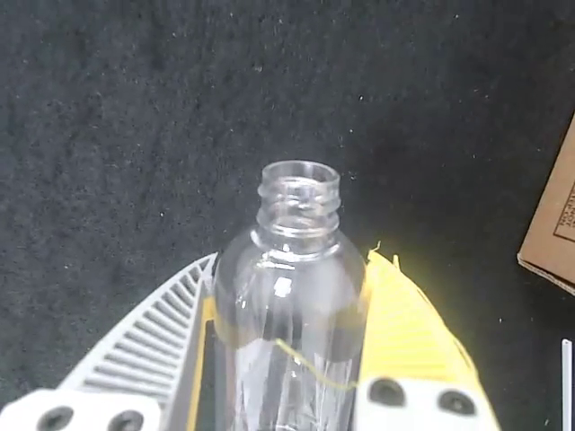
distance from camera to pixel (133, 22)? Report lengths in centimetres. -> 15.6 cm.
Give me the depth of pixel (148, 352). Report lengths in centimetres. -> 8.9 cm.
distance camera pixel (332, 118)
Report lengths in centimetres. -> 16.2 cm.
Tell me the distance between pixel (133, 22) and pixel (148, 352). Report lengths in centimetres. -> 12.5 cm.
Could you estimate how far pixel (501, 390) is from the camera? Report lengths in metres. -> 0.183 m.
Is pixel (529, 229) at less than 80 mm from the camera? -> No.
